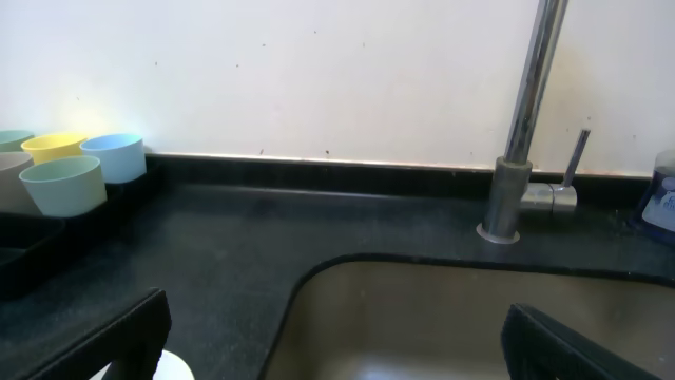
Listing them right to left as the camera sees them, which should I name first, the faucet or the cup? The faucet
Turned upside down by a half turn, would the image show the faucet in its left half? Yes
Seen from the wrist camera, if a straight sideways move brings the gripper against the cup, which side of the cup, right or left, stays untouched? Left
